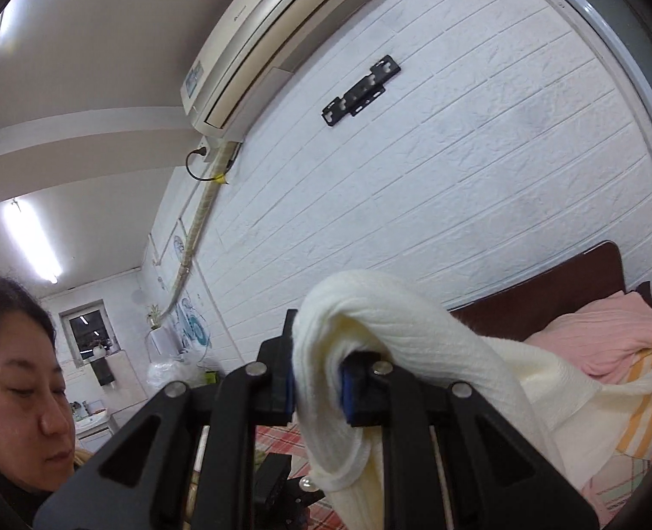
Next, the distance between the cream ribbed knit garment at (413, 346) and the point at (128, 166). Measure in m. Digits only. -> 1.210
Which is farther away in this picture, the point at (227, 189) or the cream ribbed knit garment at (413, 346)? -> point at (227, 189)
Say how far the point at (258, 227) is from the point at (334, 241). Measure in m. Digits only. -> 0.324
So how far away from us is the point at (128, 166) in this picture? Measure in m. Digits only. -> 0.823
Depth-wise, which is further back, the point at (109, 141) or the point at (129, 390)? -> point at (129, 390)
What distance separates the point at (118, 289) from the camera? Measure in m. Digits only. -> 2.023
